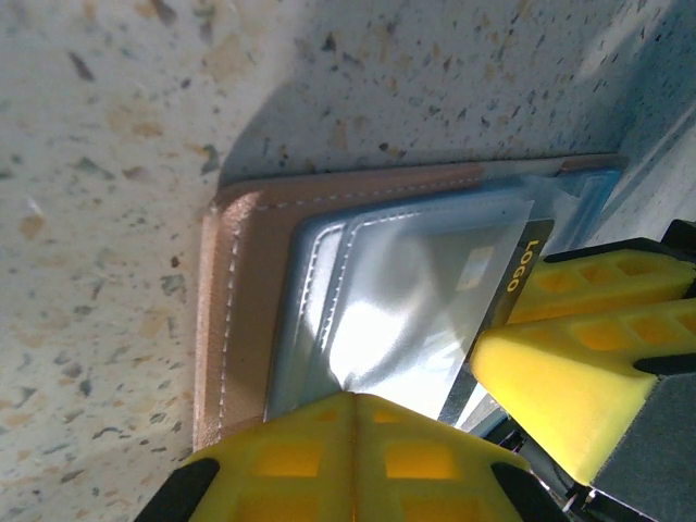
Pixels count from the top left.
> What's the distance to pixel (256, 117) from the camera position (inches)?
2.0
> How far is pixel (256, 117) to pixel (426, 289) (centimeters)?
5.2
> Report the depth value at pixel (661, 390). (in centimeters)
8.9
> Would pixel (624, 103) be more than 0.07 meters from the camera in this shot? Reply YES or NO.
YES
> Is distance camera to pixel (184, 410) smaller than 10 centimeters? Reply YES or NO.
YES
